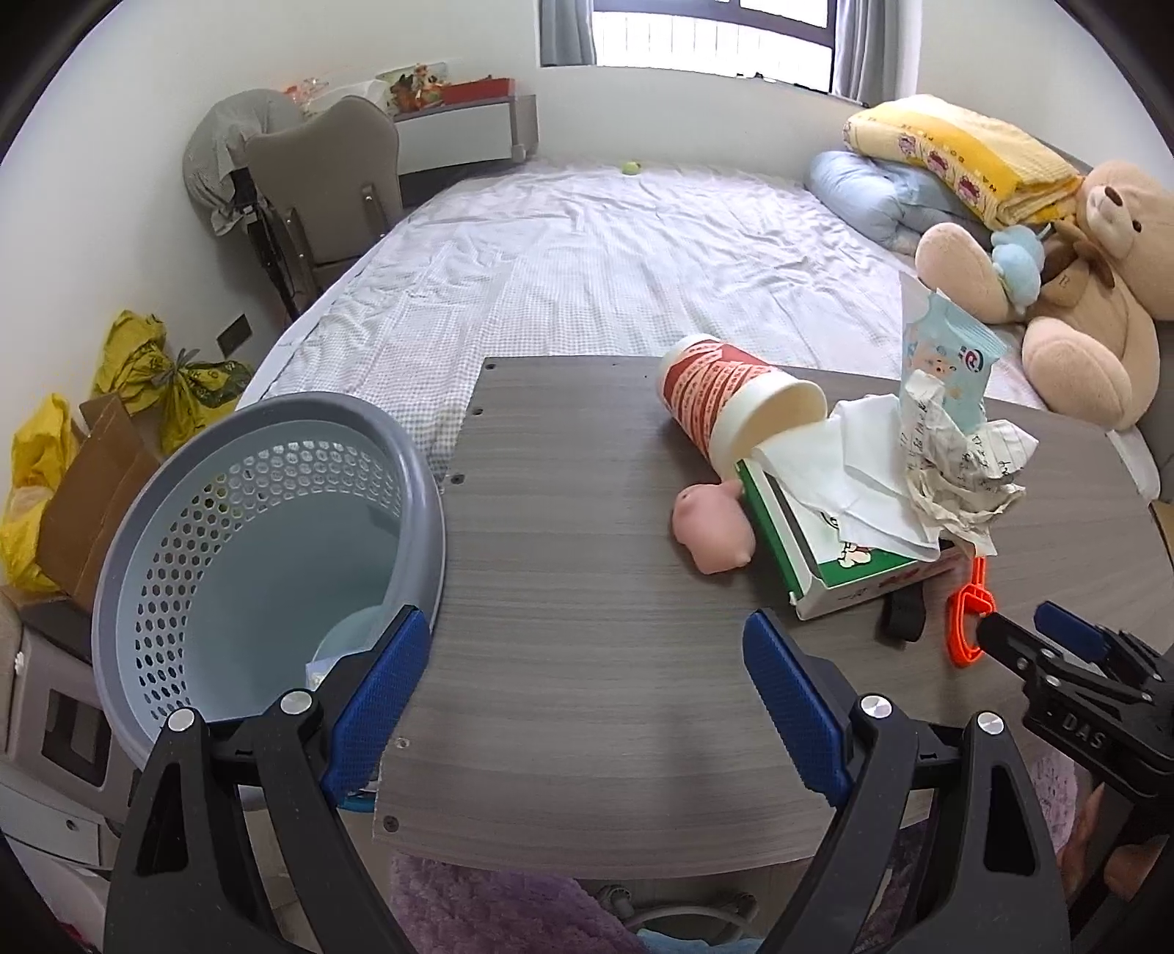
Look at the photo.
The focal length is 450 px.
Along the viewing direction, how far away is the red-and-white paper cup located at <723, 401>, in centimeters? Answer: It's about 20.2 cm away.
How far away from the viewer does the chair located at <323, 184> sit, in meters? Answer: It's roughly 0.819 m from the lens.
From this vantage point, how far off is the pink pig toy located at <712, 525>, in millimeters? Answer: About 196 mm from the camera.
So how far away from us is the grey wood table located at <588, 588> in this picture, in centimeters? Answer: Estimated at 20.5 cm.
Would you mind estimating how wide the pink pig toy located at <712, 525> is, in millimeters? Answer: Just about 35 mm.
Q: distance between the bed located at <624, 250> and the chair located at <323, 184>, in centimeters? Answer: About 86.2 cm.
